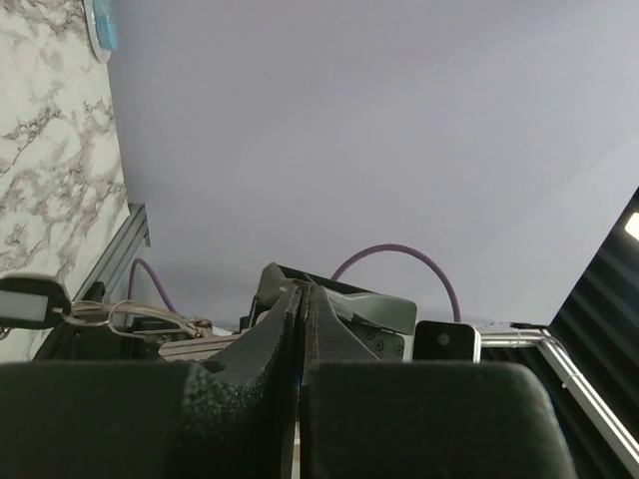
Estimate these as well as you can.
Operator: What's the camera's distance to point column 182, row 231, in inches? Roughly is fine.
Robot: 29 in
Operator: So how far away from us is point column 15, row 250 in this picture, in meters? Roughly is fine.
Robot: 0.35 m
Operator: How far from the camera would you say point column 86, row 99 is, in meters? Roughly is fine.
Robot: 0.47 m
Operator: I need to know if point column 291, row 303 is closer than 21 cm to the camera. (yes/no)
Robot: yes
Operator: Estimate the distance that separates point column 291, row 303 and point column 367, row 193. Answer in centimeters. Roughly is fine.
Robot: 61 cm
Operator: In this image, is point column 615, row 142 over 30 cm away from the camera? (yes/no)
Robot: yes
